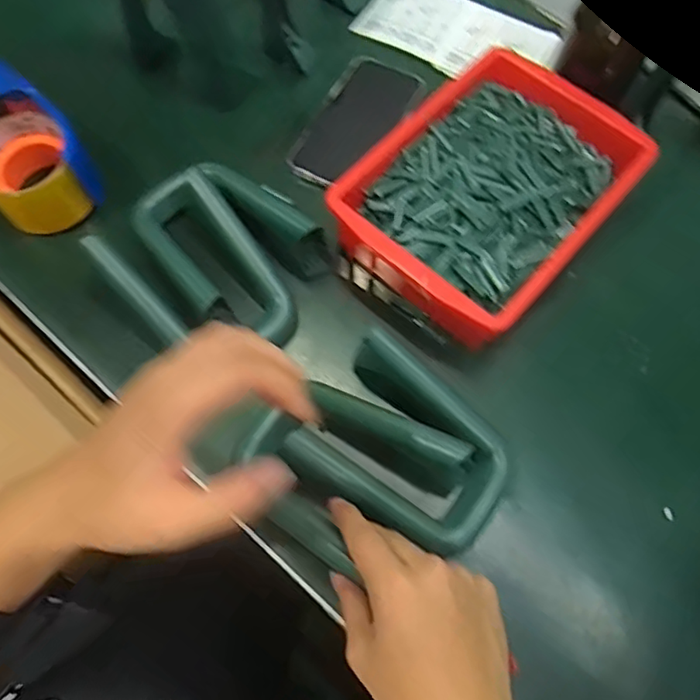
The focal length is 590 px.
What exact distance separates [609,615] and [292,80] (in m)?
0.579

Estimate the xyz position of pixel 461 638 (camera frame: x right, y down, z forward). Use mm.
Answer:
(61, 159, 328)

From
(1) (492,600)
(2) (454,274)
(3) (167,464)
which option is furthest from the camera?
(2) (454,274)

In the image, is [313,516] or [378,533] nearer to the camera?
[378,533]

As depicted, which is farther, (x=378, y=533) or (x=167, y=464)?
(x=378, y=533)

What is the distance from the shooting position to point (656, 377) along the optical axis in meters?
0.560

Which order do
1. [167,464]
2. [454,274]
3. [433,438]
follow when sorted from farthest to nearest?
[454,274], [433,438], [167,464]

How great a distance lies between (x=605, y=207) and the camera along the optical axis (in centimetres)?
49.1

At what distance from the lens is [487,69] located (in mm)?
552

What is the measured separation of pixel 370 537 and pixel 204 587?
0.371 metres

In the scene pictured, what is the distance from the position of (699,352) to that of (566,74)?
0.947ft

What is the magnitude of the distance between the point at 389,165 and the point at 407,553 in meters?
0.329

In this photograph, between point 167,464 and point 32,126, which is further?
point 32,126

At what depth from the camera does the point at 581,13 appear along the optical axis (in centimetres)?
52.0

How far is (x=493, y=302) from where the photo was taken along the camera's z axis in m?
0.486

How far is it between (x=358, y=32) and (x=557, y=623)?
23.99 inches

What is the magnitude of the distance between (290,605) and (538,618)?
0.319 metres

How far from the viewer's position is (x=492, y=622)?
0.343 m

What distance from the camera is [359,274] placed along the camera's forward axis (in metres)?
0.538

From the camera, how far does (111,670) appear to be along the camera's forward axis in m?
0.613

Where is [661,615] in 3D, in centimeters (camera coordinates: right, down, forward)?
(26.2, 22.3, 49.9)

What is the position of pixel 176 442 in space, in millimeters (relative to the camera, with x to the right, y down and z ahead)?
(-84, 45, 289)

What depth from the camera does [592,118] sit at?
548 millimetres
